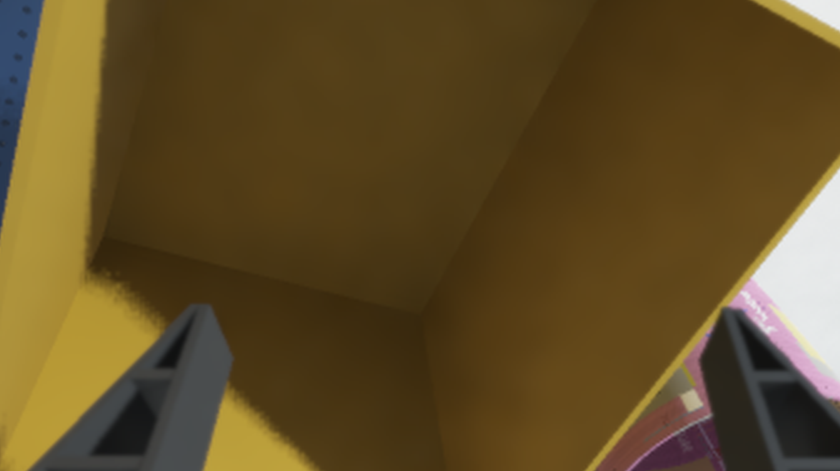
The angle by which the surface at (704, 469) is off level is 89°.
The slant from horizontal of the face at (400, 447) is 90°.
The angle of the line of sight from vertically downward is 36°.
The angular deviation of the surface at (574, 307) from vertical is 0°.
